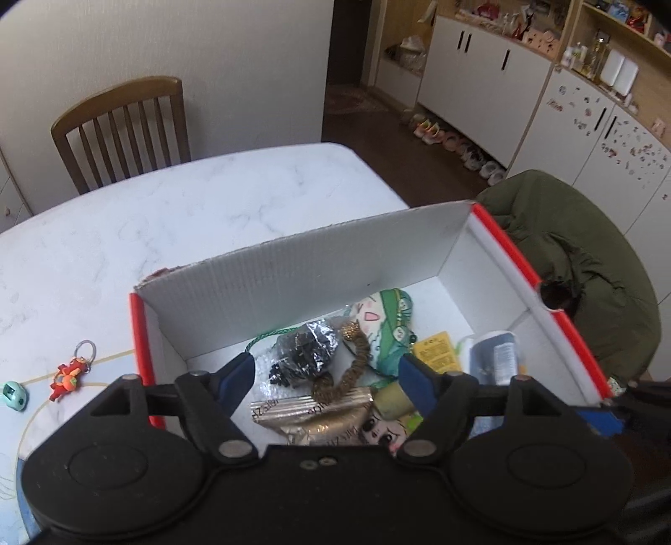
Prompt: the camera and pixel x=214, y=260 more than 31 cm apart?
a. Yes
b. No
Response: b.

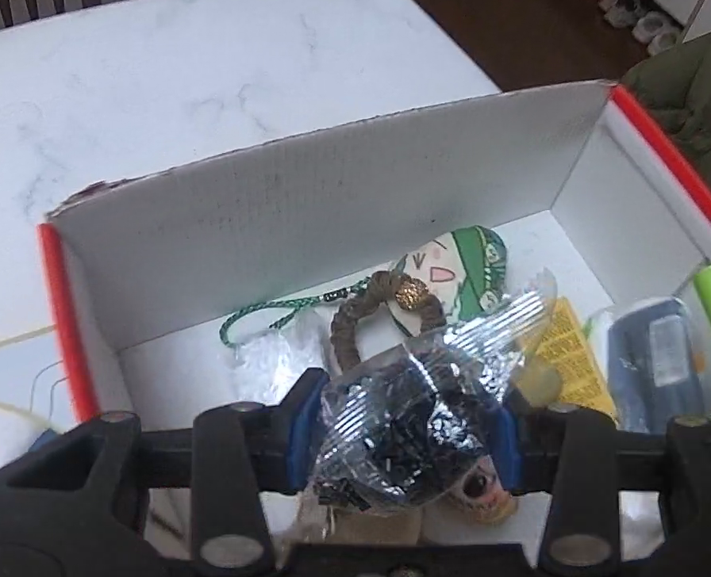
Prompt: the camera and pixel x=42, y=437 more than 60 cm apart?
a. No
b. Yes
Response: a.

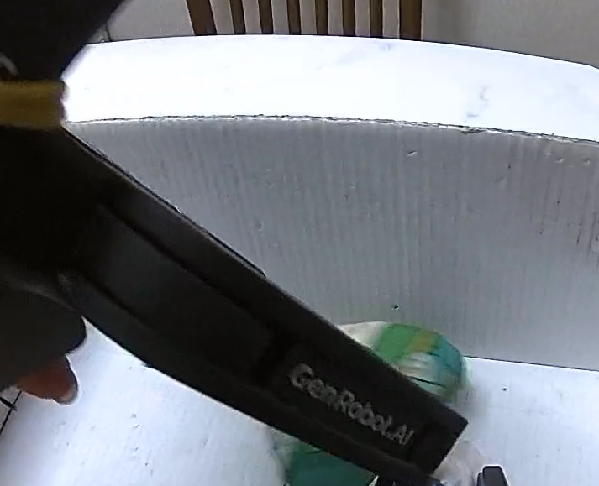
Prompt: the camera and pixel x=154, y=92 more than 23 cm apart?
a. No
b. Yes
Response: b.

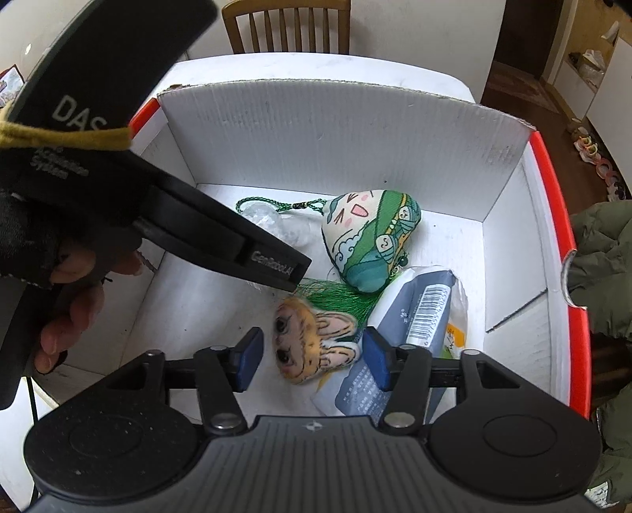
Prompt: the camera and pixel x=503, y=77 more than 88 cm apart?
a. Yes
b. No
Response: a.

